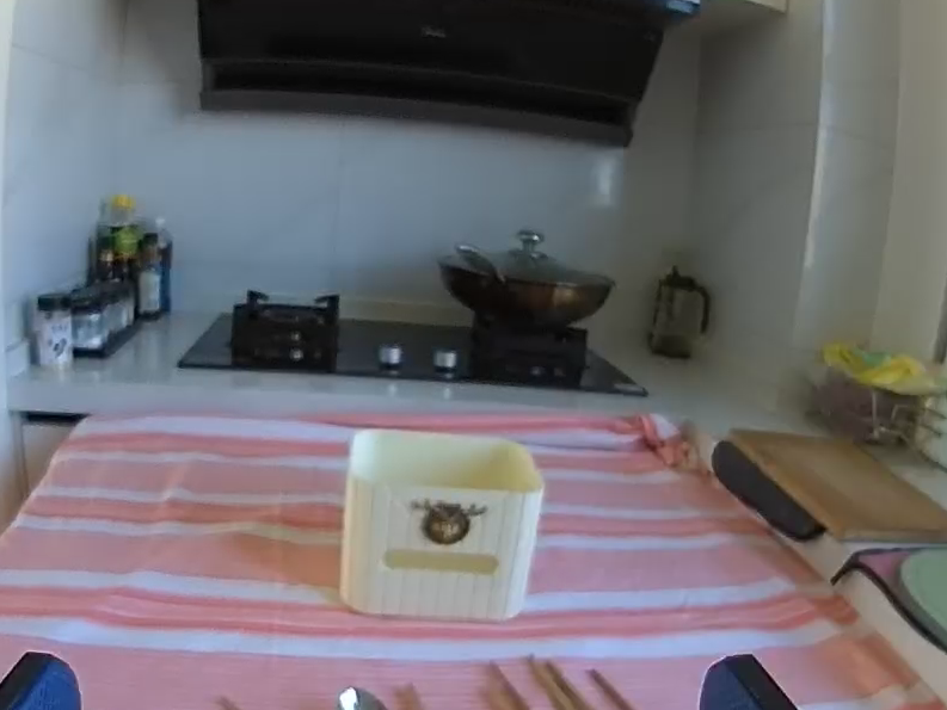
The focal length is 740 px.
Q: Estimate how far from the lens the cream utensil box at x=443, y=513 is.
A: 58.0 centimetres
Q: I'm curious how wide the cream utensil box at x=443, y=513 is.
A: 15.6 centimetres
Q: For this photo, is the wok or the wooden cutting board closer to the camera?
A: the wooden cutting board
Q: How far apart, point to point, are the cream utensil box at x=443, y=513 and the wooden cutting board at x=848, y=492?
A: 53.1 centimetres
